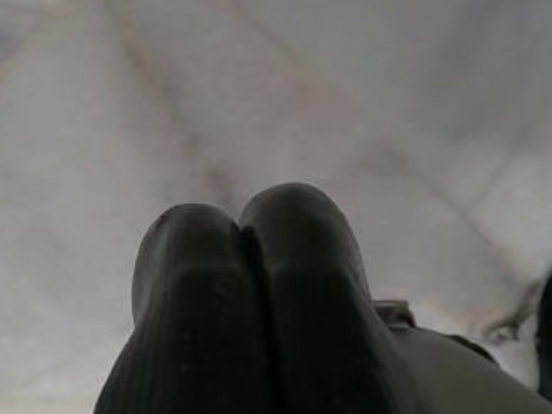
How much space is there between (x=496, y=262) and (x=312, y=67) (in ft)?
0.803

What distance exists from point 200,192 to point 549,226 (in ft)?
1.044

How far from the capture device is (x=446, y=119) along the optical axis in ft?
2.087

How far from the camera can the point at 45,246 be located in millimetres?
622

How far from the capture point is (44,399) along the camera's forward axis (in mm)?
633

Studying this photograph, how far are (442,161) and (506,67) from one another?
0.099m

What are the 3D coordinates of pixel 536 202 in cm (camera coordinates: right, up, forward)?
(23.3, 0.4, 65.1)

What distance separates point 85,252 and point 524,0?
0.456 metres

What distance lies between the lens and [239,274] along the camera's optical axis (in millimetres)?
76

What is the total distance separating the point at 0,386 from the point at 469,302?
44.7 centimetres

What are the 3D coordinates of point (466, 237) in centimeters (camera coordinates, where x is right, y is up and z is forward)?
(17.1, -2.8, 64.9)

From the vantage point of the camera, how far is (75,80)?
61.2cm

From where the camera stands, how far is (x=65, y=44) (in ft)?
1.996

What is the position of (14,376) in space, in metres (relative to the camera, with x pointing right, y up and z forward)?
(-0.249, -0.162, 0.629)

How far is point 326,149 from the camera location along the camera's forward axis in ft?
2.071

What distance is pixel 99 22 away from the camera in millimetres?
609

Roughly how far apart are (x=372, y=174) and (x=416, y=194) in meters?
0.043

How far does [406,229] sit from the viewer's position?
643 millimetres
